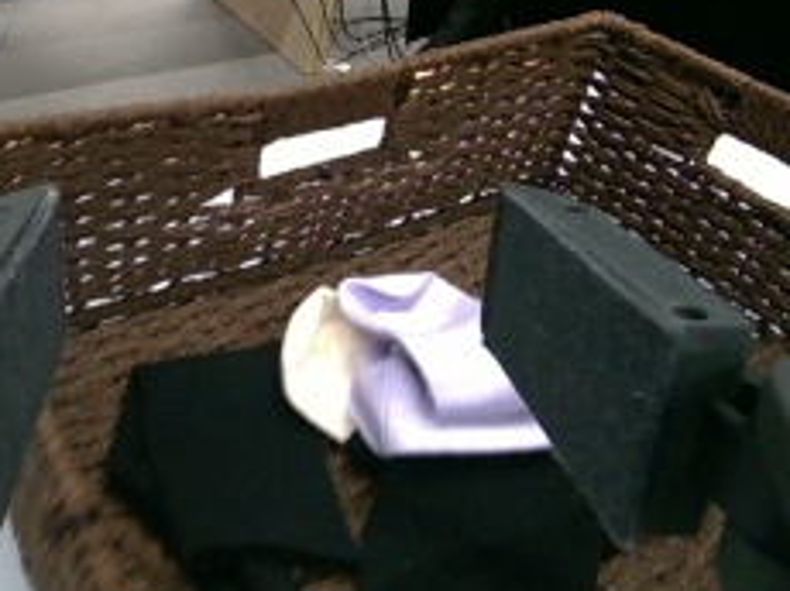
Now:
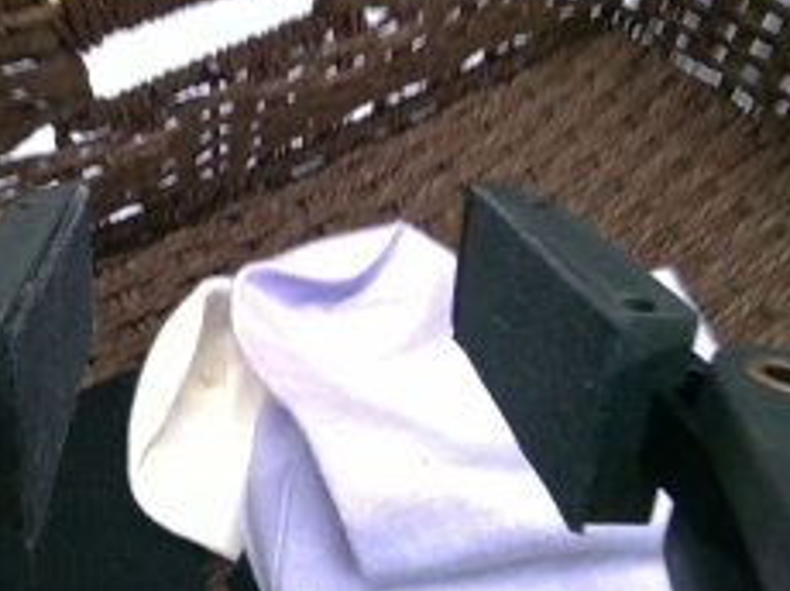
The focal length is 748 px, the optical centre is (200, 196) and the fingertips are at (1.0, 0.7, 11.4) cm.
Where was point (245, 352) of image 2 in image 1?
[353, 318]
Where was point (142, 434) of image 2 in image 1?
[291, 360]
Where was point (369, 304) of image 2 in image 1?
[418, 311]
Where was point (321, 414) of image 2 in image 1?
[411, 340]
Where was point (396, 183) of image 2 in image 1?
[422, 262]
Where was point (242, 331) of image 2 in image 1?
[349, 310]
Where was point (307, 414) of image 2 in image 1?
[405, 338]
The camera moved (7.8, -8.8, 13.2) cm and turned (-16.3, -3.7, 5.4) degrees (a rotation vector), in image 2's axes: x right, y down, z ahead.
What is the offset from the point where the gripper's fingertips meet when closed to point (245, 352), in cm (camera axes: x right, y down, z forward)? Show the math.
Same point in image 1: (353, 318)
Lens distortion: small
Corrected for the turn = (353, 318) rotated by (16.3, 3.7, -5.4) degrees = (405, 87)
Parallax in y = 87 - 352 = -265 px
Pixels from centre = 87 - 196 = -109 px
Depth = (focal length * move down - pixels from centre * move ahead) / parallax = (748 * (-8.8) - (-109) * 13.2) / (-265) = (-6582.4 - (-1438.8)) / (-265) = -5143.6 / (-265) = 19.4 cm
Right of the camera = (x - centre x) * depth / focal length = (245 - 200) * 19.4 / 748 = 1.2 cm
Down from the camera = (y - centre y) * depth / focal length = (352 - 196) * 19.4 / 748 = 4.0 cm
From the fingertips = (right, down, depth) - fingertips = (1.2, 4.0, 19.4) - (1.0, 0.7, 11.4) = (0.2, 3.3, 8.0) cm
Would the fingertips close on that exact spot? no
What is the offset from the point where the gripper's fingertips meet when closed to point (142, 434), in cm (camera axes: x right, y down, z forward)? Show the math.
Same point in image 1: (291, 360)
Lens distortion: small
Corrected for the turn = (291, 360) rotated by (16.3, 3.7, -5.4) degrees = (343, 134)
Parallax in y = 134 - 434 = -300 px
Pixels from centre = 134 - 196 = -62 px
Depth = (focal length * move down - pixels from centre * move ahead) / parallax = (748 * (-8.8) - (-62) * 13.2) / (-300) = (-6582.4 - (-818.4)) / (-300) = -5764 / (-300) = 19.2 cm
Right of the camera = (x - centre x) * depth / focal length = (142 - 200) * 19.2 / 748 = -1.5 cm
Down from the camera = (y - centre y) * depth / focal length = (434 - 196) * 19.2 / 748 = 6.1 cm
From the fingertips = (right, down, depth) - fingertips = (-1.5, 6.1, 19.2) - (1.0, 0.7, 11.4) = (-2.5, 5.4, 7.8) cm
Would the fingertips close on that exact spot? no
